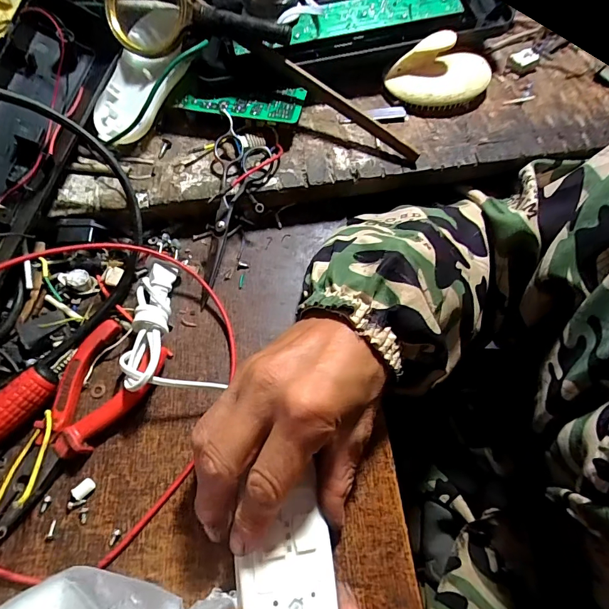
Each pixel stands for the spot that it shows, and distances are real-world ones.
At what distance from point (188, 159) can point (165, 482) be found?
24.7cm

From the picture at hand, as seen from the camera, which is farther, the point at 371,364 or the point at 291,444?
the point at 371,364

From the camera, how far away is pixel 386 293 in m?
0.24

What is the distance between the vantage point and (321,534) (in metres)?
0.23

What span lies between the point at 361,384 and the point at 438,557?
401 millimetres

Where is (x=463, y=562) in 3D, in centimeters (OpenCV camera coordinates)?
(17.3, 28.0, 43.3)

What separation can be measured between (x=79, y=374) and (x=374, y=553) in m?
0.22

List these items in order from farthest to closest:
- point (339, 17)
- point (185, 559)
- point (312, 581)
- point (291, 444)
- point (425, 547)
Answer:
point (425, 547), point (339, 17), point (185, 559), point (312, 581), point (291, 444)

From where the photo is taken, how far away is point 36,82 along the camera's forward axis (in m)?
0.33

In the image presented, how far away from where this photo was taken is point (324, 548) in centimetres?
22.2

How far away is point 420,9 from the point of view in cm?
36.4

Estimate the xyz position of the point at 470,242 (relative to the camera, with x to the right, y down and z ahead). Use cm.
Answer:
(13.1, -4.9, 31.4)

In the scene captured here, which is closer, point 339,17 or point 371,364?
point 371,364

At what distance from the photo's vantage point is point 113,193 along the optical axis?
318 millimetres

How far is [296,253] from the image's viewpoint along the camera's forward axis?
1.093ft

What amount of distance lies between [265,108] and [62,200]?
178mm

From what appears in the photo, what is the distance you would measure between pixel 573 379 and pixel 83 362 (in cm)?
34.4

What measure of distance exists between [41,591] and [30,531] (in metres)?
0.09

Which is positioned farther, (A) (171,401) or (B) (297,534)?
(A) (171,401)

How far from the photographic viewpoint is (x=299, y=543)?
0.22m

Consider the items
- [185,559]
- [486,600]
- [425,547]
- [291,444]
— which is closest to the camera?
[291,444]

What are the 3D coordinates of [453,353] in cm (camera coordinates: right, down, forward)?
(11.1, 3.6, 29.8)

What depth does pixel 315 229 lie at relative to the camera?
0.34 metres
